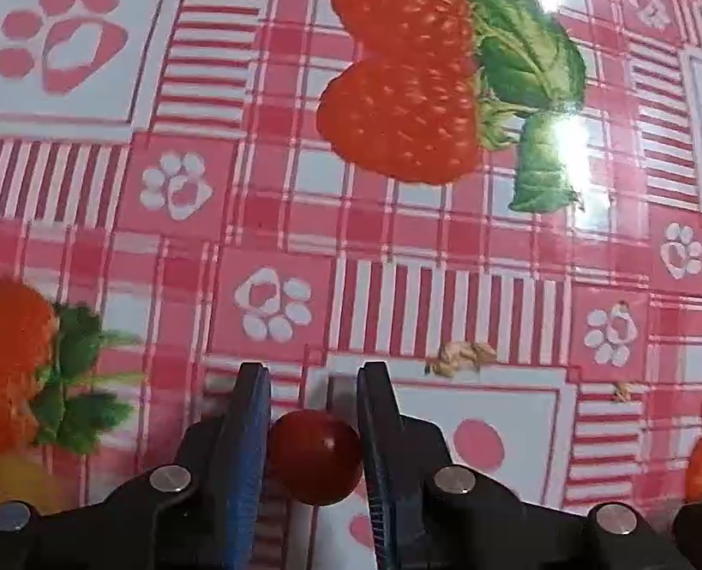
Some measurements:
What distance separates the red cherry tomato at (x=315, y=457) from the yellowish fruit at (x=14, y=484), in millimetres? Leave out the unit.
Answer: 75
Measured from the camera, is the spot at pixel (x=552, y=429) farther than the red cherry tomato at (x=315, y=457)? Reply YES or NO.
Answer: YES
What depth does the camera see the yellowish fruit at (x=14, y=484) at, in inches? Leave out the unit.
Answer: 4.1
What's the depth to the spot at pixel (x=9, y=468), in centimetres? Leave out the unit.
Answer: 10.5
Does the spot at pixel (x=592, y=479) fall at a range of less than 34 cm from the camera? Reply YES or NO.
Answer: YES
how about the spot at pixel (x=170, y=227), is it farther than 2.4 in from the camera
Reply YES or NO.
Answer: YES
